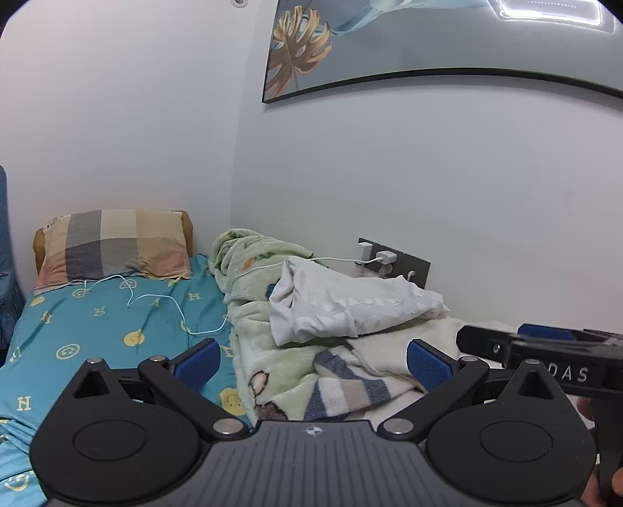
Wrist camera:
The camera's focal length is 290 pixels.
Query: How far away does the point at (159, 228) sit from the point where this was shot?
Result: 117.9cm.
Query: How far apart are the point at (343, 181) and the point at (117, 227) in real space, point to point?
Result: 97.8cm.
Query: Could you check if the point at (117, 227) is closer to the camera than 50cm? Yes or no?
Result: No.
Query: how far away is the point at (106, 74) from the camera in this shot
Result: 88.7cm.
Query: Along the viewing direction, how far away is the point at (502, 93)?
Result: 47.4cm.
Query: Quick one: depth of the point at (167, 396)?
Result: 7.0cm.
